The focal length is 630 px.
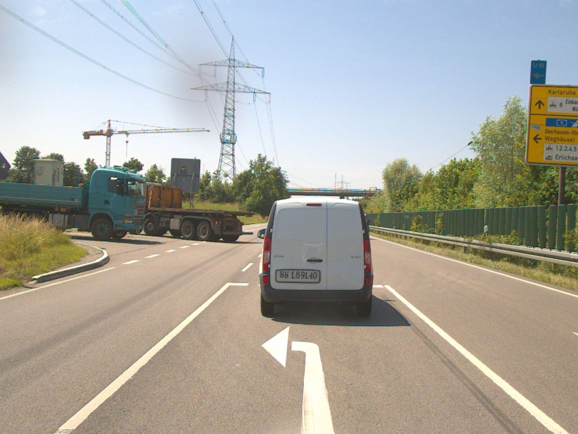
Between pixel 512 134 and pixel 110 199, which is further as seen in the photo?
pixel 110 199

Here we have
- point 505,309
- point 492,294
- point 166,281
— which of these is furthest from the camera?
point 166,281

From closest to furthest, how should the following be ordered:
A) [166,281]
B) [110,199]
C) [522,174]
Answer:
[166,281] → [522,174] → [110,199]

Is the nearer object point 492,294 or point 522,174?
point 492,294

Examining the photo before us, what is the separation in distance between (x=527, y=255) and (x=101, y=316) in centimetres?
1356

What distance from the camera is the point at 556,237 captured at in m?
17.8

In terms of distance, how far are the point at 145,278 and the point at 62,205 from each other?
1800 centimetres

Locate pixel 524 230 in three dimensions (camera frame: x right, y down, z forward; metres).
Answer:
(7.68, 0.43, 20.38)

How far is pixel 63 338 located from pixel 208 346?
1.94 metres

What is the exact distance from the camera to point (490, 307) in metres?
11.0

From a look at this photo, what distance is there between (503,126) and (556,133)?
9.36m

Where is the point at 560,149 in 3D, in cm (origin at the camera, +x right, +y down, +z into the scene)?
(890, -210, 2041)

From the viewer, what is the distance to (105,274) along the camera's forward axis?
53.4 ft

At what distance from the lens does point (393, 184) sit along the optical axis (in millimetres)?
64369

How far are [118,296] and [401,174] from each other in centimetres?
5497

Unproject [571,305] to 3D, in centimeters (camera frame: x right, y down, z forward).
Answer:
(510, 152, 1122)

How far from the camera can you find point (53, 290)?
12919 mm

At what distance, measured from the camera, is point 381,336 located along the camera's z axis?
26.9ft

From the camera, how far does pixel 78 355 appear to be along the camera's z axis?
281 inches

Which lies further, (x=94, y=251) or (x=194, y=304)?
(x=94, y=251)

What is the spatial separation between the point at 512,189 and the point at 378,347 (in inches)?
938

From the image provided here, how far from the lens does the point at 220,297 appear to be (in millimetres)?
12062

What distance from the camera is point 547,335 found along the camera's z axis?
8.31 m
